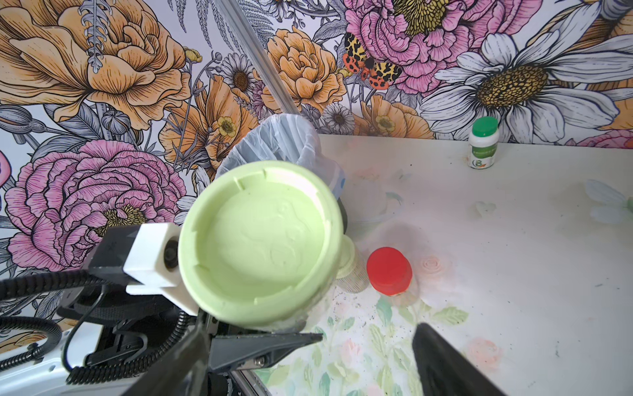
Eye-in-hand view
**Question:** What side-to-side motion aligns the claw with the red lid at (389, 270) in centimeters?
**Answer:** right: 12.5

**Question:** How far apart are the fingertips and the pale green lid at (350, 261) in centimeters? Digits only.
**Answer:** 30.9

**Question:** How far forward must the end effector still travel before its fingertips draw level with the red lid at (389, 270) in centimeters? Digits only.
**Answer:** 21.6

